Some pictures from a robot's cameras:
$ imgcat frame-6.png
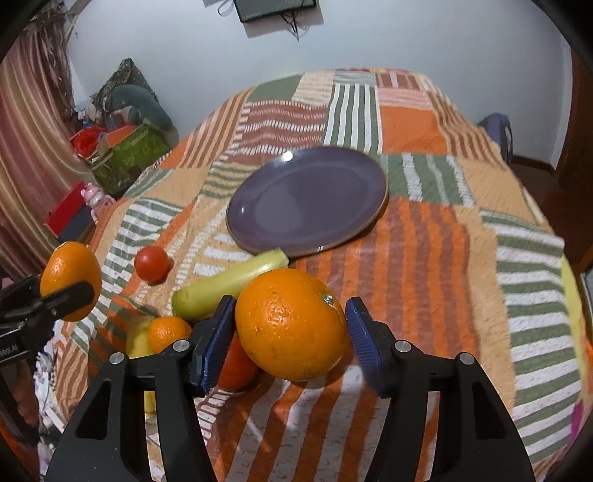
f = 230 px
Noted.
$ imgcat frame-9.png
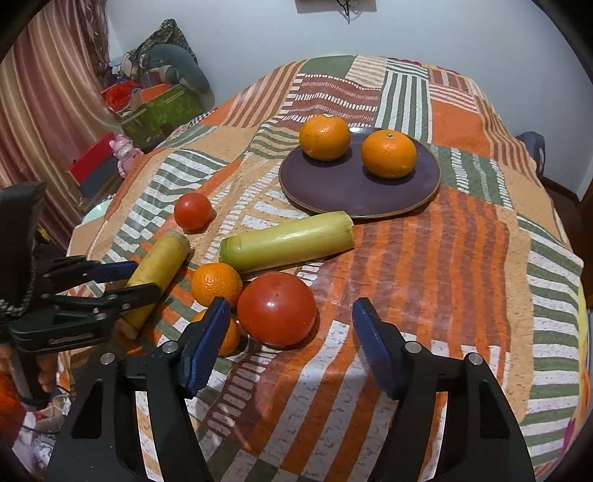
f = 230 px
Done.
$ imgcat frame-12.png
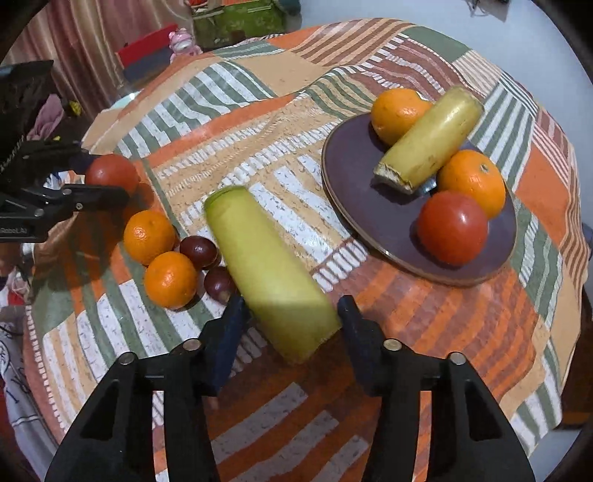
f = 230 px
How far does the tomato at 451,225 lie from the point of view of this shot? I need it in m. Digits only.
0.109

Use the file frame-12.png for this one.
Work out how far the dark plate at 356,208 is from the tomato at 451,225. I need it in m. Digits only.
0.066

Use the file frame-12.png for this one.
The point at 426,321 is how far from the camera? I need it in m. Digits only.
0.111

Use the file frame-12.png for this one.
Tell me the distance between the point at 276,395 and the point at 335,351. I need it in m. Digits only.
0.040

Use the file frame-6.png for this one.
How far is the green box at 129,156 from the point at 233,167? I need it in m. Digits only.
1.219

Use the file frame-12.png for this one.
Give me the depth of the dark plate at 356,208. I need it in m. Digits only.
0.152

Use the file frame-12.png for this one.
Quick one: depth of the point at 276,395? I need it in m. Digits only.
0.102

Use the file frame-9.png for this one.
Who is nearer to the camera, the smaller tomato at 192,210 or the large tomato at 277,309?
large tomato

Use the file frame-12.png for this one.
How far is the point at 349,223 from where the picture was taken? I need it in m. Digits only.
0.141

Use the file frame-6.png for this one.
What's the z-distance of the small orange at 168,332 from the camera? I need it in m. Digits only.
0.141

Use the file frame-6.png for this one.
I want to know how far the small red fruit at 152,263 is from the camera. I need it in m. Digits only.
0.230

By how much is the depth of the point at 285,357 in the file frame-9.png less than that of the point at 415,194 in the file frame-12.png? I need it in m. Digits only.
0.034

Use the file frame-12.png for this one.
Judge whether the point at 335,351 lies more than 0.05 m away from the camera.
Yes.

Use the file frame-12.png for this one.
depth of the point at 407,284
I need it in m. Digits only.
0.124

